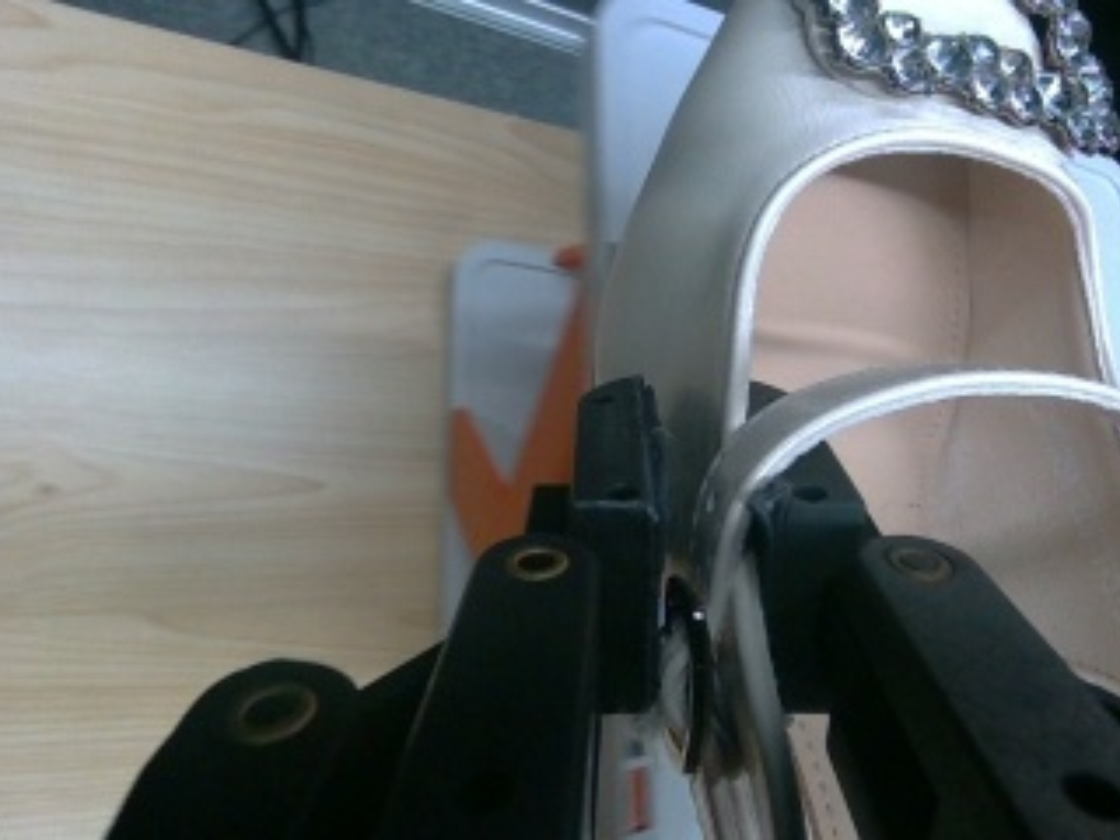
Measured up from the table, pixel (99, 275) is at 0.0 centimeters.
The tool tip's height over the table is 23.0 centimeters.
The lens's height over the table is 32.7 centimeters.
